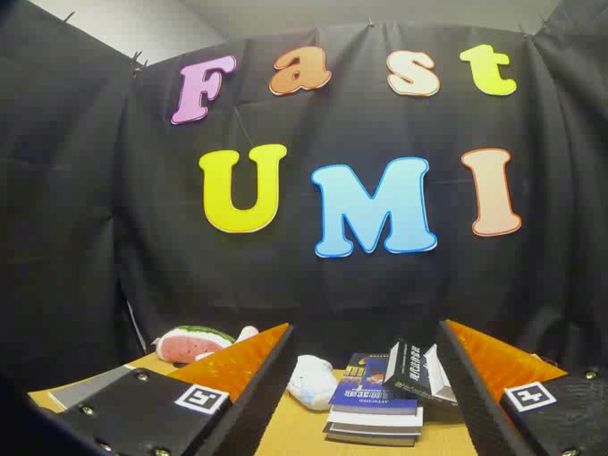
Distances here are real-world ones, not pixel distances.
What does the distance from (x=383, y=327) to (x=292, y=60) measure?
1145 mm

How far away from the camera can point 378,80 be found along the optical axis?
34.19 inches

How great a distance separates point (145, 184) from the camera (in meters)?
1.115

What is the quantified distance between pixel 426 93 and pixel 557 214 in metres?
0.642

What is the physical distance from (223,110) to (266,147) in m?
0.299

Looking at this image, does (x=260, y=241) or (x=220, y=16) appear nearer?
(x=260, y=241)

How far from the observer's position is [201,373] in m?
0.100

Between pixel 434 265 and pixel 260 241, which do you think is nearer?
pixel 434 265

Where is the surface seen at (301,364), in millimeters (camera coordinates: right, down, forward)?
(-21, 359, 612)

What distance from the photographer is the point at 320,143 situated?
3.039ft

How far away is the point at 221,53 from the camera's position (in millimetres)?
1112

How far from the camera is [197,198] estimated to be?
1.052 m

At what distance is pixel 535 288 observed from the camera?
0.717 metres

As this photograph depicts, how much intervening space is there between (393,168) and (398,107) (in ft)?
0.809

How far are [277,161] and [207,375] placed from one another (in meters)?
0.928

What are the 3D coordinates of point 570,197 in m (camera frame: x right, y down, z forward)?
(0.848, -0.103, 0.652)

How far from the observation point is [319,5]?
1.708 metres

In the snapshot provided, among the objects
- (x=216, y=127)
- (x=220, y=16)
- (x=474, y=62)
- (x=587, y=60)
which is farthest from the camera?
(x=220, y=16)

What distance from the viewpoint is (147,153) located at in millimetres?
1133

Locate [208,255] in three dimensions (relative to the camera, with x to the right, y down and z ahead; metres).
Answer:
(-0.343, 0.112, 1.008)

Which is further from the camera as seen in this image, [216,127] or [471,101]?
[216,127]

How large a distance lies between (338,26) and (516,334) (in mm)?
1493

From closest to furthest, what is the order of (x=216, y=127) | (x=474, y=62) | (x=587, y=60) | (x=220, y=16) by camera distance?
1. (x=587, y=60)
2. (x=474, y=62)
3. (x=216, y=127)
4. (x=220, y=16)
